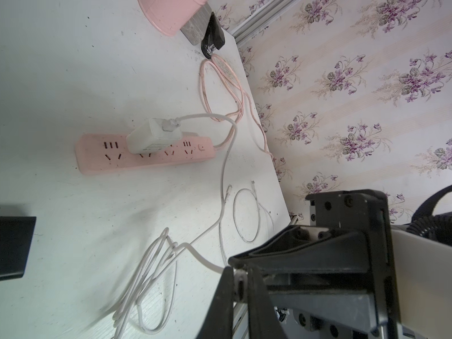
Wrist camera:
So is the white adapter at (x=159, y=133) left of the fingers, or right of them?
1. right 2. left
2
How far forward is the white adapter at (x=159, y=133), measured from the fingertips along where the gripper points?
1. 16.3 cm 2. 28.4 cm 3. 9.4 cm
1
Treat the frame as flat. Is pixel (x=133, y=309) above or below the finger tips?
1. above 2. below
2
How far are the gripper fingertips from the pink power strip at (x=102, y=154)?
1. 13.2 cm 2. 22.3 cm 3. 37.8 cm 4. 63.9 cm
2
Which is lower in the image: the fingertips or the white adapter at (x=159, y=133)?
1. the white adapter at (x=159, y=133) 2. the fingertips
2
